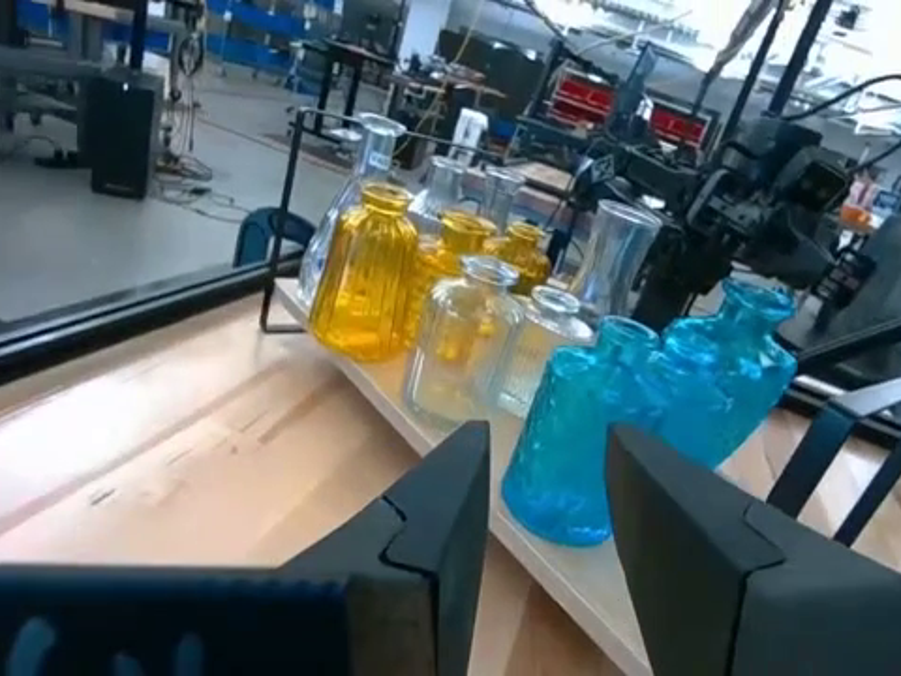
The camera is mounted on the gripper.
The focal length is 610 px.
Which way would a fan aimed from the outermost teal vase at [595, 393] at the amber vase at [357, 316] push the air, right or left as seen by the camera?
Left.
If I'm looking into the lens and want the outermost teal vase at [595, 393] moved next to the amber vase at [357, 316], do I move it to my left or right?
Right.
